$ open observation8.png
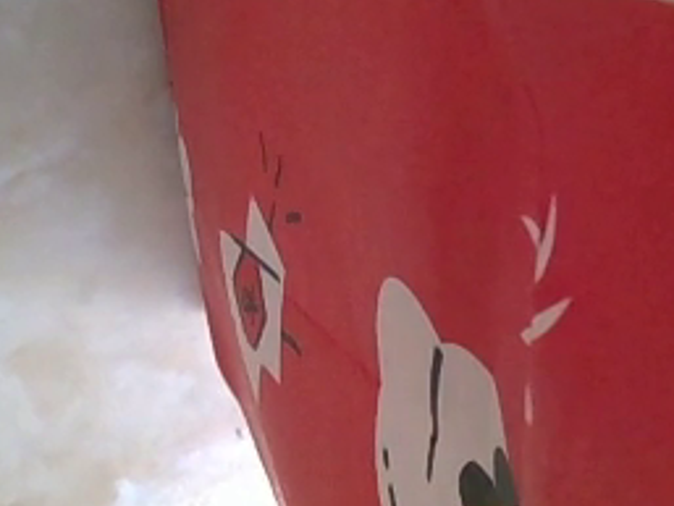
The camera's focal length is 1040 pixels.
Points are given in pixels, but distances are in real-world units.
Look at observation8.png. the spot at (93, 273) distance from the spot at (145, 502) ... 2.7in
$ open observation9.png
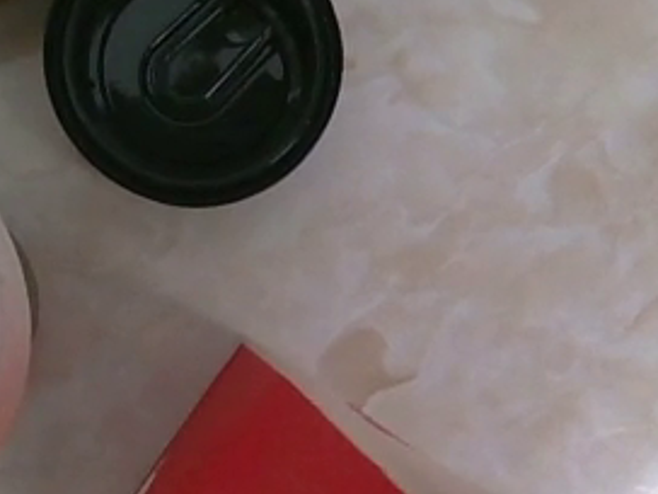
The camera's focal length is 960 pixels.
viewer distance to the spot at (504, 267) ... 13.5in
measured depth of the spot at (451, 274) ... 13.3in
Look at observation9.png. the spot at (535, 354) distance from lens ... 13.5in
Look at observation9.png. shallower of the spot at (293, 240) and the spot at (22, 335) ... the spot at (22, 335)
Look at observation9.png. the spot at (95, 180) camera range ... 12.6in
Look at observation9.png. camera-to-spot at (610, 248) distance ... 13.7in
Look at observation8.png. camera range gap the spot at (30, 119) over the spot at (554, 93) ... 8.7in
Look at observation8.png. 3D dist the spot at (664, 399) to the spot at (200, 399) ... 10.5in
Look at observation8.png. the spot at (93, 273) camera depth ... 11.8in
